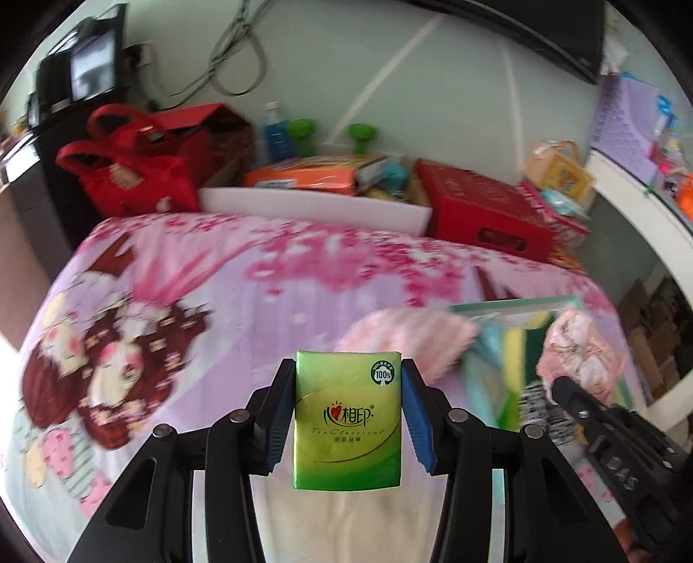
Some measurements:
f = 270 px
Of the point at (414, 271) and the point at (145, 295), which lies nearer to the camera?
The point at (145, 295)
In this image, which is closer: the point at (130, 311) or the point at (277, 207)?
The point at (130, 311)
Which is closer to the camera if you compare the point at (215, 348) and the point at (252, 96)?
The point at (215, 348)
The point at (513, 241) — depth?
About 49.7 centimeters
